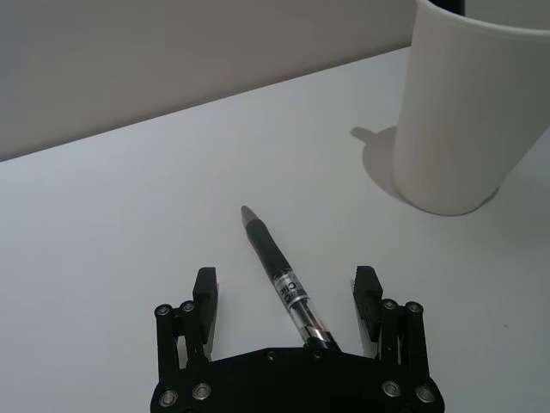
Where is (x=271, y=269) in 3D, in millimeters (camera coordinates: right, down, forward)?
(-2, 33, 179)

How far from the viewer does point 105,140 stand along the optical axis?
275mm

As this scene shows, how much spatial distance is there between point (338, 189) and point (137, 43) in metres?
0.187

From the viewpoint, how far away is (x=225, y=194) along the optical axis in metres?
0.229

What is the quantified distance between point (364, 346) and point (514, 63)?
13.4 centimetres

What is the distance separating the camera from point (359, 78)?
0.331 metres

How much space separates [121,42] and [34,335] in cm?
20.4

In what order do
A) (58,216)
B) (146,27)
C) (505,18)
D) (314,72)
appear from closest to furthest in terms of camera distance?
1. (505,18)
2. (58,216)
3. (146,27)
4. (314,72)

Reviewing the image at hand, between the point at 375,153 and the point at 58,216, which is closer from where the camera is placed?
the point at 58,216

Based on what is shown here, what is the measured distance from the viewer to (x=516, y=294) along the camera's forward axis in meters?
0.174

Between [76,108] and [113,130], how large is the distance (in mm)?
31

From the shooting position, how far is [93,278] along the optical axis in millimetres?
188

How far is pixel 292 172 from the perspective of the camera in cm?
24.2

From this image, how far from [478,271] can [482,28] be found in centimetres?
12.2

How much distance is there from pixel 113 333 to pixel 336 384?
0.116m

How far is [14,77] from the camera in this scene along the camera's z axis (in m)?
0.232

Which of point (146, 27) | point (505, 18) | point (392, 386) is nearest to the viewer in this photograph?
point (392, 386)

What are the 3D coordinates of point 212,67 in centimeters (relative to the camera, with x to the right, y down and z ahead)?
(-5.4, -12.3, 29.6)

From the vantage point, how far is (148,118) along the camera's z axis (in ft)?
0.979

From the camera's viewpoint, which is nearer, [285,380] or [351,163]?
[285,380]

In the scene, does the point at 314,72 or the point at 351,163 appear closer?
the point at 351,163

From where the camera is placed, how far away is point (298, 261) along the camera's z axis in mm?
192

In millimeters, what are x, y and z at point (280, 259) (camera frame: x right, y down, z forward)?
(3, 27, 182)
